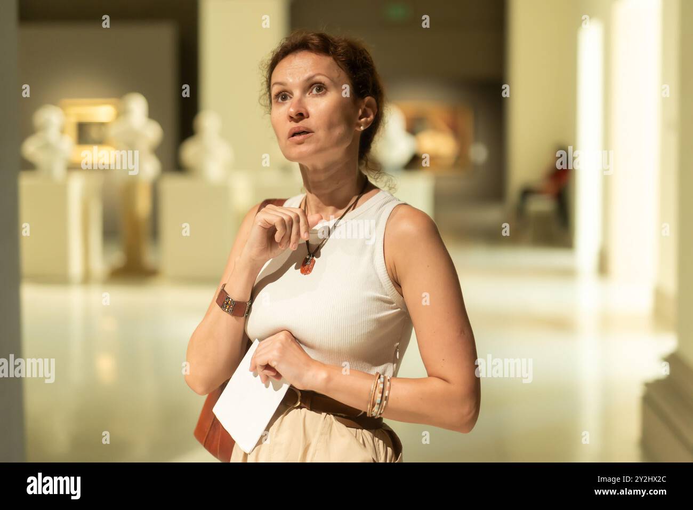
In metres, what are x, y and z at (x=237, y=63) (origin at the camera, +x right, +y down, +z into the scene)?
(-2.24, -3.92, 17.08)

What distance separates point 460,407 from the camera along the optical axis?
72.4 inches

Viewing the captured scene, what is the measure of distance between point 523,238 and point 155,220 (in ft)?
26.2

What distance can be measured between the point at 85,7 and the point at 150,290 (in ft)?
36.6

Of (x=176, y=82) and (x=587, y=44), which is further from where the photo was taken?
(x=176, y=82)

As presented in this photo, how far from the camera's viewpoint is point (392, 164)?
11.8m

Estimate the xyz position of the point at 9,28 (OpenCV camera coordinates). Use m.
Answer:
(-1.38, -0.93, 3.40)

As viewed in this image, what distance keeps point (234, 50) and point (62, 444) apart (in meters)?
13.5

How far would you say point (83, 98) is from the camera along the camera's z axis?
59.3 ft

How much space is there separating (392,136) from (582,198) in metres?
4.83

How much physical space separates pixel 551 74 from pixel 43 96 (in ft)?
38.1

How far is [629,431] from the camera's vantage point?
4770 millimetres

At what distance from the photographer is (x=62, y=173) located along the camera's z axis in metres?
12.6

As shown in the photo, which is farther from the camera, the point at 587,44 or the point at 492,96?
the point at 492,96

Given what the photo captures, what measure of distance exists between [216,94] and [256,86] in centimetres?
84

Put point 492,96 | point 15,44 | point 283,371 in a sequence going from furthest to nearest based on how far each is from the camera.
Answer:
point 492,96
point 15,44
point 283,371

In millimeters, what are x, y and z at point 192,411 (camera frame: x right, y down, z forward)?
(-977, 991, 5270)

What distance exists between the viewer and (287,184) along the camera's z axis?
36.8 ft

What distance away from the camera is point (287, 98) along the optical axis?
1.89 m

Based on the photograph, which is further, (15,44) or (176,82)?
(176,82)

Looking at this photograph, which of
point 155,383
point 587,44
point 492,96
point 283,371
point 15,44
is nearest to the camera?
point 283,371

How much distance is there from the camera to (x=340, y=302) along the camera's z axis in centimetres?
185

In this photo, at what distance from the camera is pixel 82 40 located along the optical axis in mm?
17703
